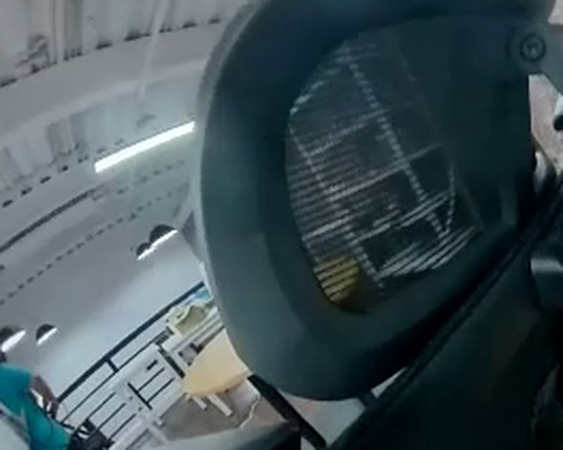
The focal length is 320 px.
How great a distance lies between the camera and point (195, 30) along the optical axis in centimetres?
303.0

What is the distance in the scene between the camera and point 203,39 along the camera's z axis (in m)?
3.062

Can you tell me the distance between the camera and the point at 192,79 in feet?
12.955

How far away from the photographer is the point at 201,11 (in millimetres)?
2858

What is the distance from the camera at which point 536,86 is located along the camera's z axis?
1.724 m
